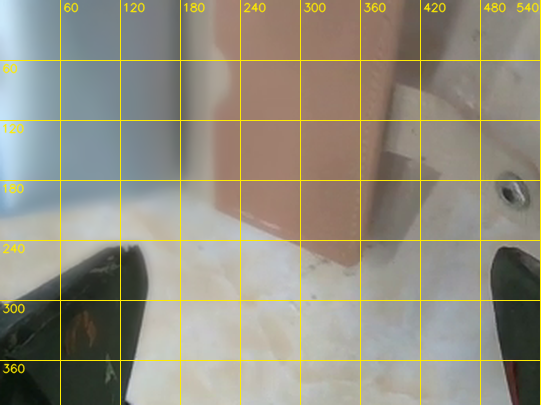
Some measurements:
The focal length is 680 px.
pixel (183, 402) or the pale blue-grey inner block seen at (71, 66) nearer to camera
The pale blue-grey inner block seen at (71, 66).
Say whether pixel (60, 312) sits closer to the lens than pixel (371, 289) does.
Yes.
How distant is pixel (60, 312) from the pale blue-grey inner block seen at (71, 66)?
Roughly 4.3 in.
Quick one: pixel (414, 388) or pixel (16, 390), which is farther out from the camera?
Pixel (414, 388).
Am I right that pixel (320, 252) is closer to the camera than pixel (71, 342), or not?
No.
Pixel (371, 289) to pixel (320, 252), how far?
Roughly 1.0 in.
